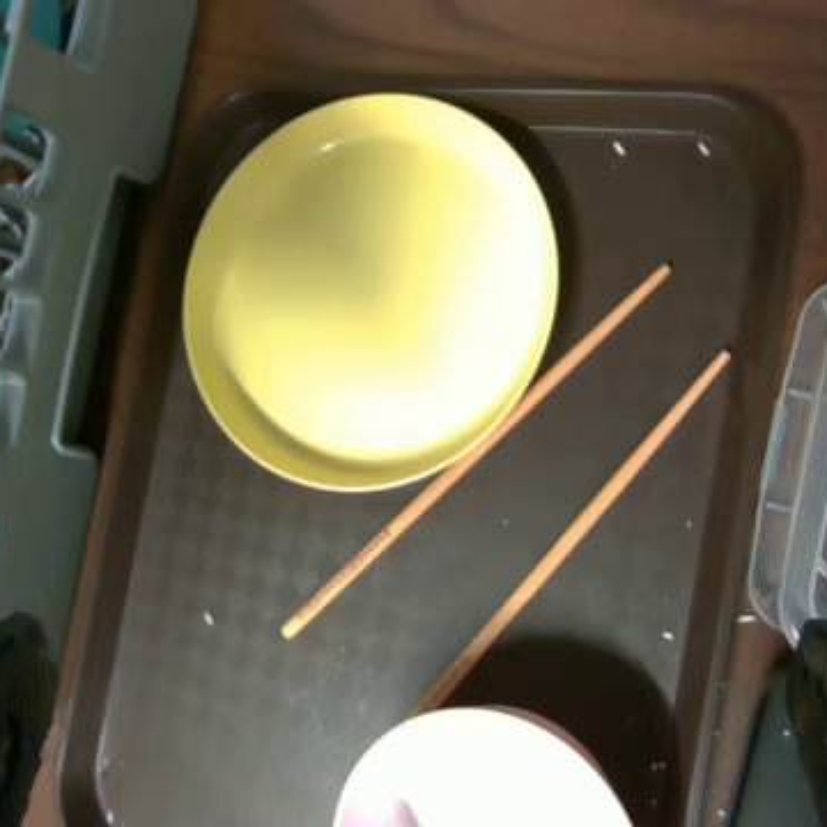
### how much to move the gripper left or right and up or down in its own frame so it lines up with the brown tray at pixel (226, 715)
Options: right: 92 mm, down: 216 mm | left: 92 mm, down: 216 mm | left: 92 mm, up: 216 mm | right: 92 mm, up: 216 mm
left: 92 mm, down: 216 mm

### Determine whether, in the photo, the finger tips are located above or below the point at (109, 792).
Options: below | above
above

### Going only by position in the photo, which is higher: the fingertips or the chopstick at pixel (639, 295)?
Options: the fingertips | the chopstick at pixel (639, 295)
the chopstick at pixel (639, 295)

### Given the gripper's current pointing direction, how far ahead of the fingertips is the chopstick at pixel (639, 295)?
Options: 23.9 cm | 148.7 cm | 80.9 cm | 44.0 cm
23.9 cm

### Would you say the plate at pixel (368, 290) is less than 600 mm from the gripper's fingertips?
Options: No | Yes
Yes

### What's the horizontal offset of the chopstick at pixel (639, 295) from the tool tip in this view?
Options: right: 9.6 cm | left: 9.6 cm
right: 9.6 cm

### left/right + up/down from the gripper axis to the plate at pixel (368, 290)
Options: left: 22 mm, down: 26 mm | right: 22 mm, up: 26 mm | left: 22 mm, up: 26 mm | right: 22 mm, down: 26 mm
left: 22 mm, down: 26 mm

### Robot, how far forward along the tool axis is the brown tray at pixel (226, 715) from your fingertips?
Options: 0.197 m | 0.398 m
0.197 m

